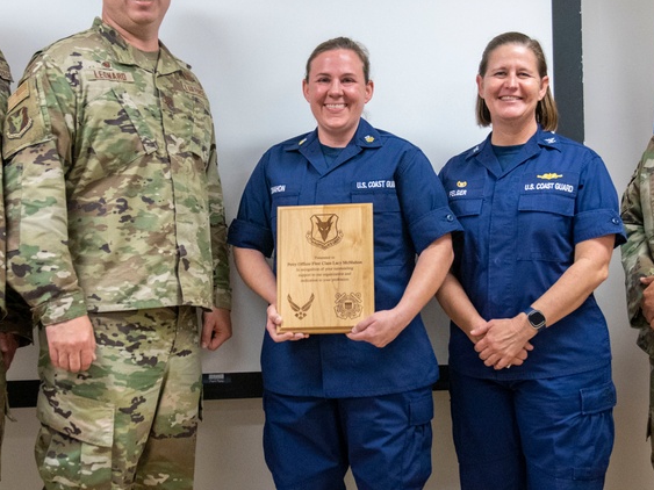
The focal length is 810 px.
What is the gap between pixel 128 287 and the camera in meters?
2.06

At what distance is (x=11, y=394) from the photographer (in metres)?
2.56

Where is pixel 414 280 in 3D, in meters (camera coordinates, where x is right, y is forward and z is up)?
(0.24, 2.24, -0.10)

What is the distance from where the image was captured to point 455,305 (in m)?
2.33

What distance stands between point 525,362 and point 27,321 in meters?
1.41

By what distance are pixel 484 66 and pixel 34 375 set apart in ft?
5.65

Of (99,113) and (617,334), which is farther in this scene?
(617,334)

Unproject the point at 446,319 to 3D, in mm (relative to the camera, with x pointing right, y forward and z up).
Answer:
(406, 2779, -252)

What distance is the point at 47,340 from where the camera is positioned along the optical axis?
2.01 meters

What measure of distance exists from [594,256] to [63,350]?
1.44 m

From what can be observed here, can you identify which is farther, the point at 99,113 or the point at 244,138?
the point at 244,138

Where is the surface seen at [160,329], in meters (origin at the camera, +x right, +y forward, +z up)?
(-0.44, 2.13, -0.22)

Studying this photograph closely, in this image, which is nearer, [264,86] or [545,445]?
[545,445]

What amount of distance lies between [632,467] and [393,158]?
163cm

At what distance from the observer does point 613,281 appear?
120 inches

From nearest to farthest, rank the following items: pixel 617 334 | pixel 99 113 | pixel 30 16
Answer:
pixel 99 113 < pixel 30 16 < pixel 617 334

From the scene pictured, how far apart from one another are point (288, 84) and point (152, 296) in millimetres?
964

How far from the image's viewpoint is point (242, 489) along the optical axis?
284 cm

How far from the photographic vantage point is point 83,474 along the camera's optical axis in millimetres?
2004

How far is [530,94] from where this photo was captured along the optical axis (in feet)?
7.64

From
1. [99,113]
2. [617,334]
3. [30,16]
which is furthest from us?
[617,334]

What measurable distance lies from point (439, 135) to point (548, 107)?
412mm

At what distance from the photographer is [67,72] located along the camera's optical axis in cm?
207
